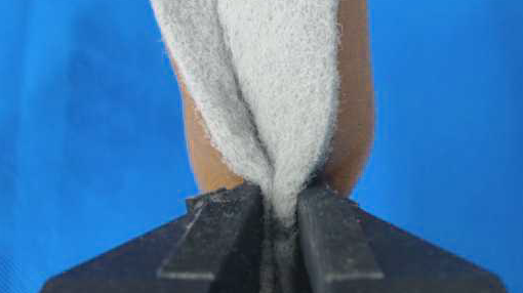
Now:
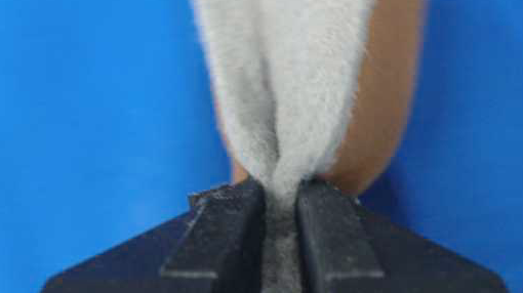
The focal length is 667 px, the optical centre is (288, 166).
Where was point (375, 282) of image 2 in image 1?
on the gripper
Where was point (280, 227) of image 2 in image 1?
moved
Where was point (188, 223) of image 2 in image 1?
on the gripper
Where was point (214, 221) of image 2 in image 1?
on the gripper
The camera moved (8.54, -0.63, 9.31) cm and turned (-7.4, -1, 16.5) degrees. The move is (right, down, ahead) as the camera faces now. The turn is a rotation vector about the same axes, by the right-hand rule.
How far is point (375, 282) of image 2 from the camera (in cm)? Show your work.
Same point in image 1: it moves with the camera, so can't triangulate
Estimated depth ≈ 8.2 cm
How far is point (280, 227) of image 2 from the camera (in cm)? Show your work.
Same point in image 1: it moved, so can't triangulate
Estimated depth ≈ 15.1 cm
